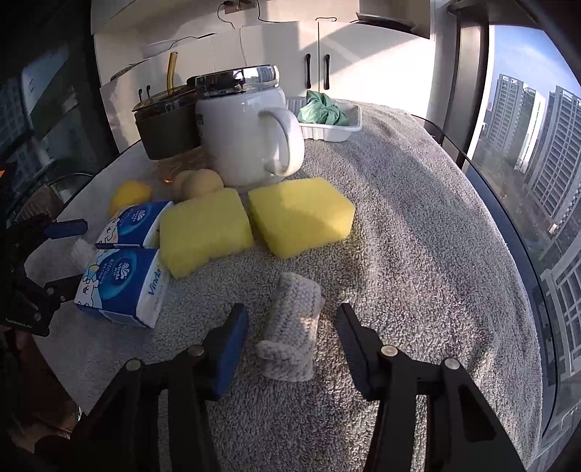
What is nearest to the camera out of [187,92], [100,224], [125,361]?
[125,361]

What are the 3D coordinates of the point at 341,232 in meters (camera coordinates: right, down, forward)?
(0.036, -0.014, 0.154)

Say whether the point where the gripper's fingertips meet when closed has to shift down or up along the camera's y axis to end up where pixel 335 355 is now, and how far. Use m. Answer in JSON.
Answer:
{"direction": "down", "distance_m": 0.020}

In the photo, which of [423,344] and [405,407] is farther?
[423,344]

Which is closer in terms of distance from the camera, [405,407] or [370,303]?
[405,407]

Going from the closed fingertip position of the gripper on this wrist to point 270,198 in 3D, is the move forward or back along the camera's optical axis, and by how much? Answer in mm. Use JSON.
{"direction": "forward", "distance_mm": 30}

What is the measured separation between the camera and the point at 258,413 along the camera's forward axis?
0.09m

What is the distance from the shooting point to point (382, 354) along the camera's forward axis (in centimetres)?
7.0

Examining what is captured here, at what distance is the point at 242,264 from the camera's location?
15.4 centimetres

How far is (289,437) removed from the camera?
82 mm

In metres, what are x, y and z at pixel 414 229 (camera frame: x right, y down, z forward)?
(0.107, -0.020, 0.172)

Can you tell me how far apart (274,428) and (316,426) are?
0.02 m

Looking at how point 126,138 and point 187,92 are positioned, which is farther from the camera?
point 126,138

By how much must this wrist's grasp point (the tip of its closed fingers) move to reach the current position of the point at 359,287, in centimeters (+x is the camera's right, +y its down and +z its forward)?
(4.2, -1.4, 0.7)

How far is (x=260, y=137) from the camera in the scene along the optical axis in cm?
16.8

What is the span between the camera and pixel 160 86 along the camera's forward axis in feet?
2.07

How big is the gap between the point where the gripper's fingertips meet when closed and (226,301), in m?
0.04

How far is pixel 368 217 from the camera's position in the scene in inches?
7.14

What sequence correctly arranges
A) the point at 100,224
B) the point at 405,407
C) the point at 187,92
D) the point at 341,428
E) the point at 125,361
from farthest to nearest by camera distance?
the point at 100,224 → the point at 187,92 → the point at 125,361 → the point at 341,428 → the point at 405,407

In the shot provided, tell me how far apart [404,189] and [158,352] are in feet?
0.86

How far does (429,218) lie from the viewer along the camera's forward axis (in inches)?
7.08

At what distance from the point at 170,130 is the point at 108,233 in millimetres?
116

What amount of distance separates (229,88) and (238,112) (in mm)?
23

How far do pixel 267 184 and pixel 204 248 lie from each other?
0.323 ft

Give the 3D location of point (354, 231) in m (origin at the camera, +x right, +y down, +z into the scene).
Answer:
(0.049, -0.016, 0.168)

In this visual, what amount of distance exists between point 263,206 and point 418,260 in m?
0.12

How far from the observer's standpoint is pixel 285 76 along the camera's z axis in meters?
0.58
